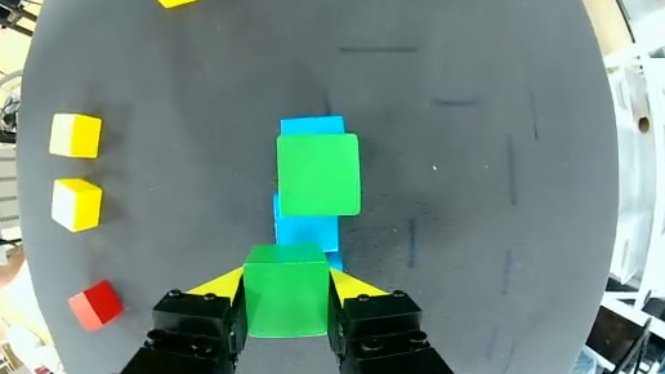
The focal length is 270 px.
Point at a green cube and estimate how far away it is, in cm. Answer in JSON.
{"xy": [318, 165], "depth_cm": 9.8}
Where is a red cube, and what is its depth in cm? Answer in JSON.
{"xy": [96, 305], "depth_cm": 14.4}
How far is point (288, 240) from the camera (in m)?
0.13
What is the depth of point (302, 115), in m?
0.16
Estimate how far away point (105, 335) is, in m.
0.17
